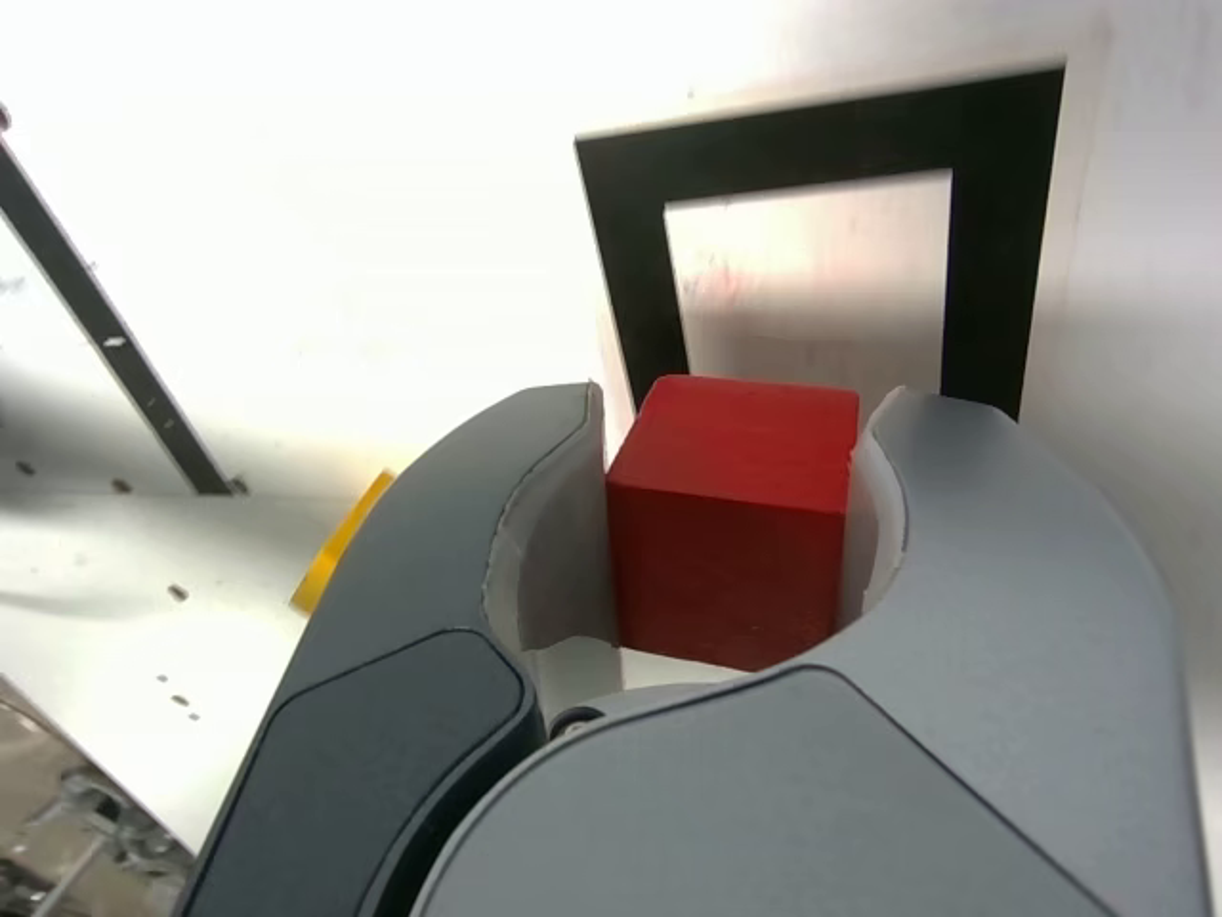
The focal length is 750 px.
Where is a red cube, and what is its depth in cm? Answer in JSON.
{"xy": [728, 478], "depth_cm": 11.8}
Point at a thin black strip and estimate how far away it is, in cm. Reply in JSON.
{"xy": [31, 220], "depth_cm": 22.8}
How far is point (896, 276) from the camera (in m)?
0.168
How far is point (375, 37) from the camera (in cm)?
16.6
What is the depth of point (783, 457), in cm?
12.1
